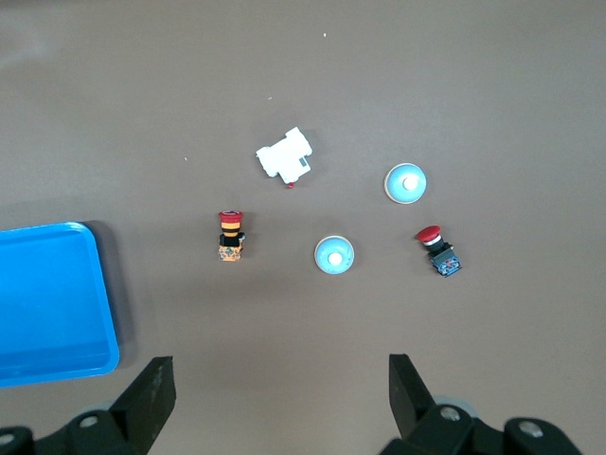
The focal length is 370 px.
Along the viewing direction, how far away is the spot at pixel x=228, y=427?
around 66.0 centimeters
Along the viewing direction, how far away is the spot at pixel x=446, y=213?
around 59.8 centimeters
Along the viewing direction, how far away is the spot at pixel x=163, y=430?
around 66.5 centimeters
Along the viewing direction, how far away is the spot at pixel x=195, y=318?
around 63.4 centimeters
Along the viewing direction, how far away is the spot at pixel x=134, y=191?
around 60.6 centimeters
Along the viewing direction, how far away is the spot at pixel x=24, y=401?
around 66.3 centimeters
